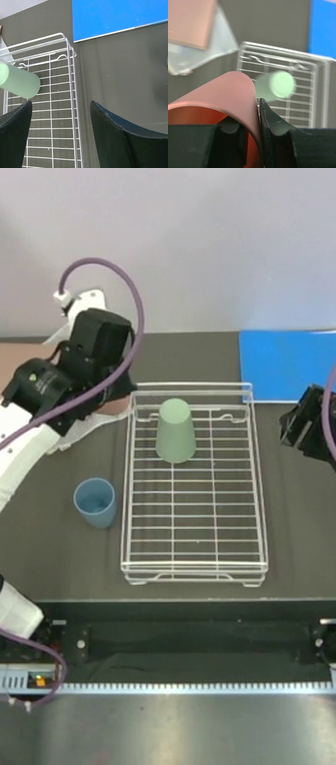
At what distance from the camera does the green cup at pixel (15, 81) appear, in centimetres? 34.3
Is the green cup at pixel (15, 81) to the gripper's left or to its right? left
